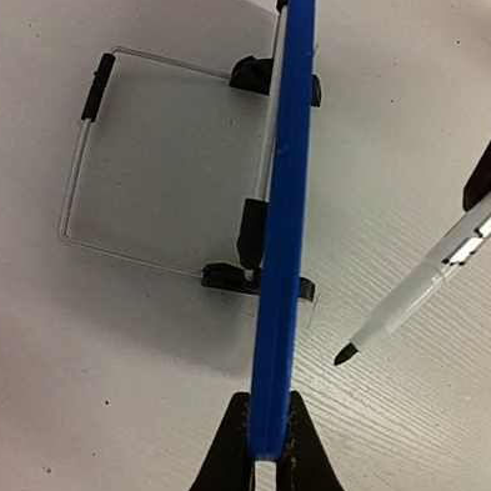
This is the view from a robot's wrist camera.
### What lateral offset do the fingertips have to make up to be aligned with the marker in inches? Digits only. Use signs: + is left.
-1.9

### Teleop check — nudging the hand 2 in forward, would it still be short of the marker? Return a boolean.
false

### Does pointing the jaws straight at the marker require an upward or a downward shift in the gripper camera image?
up

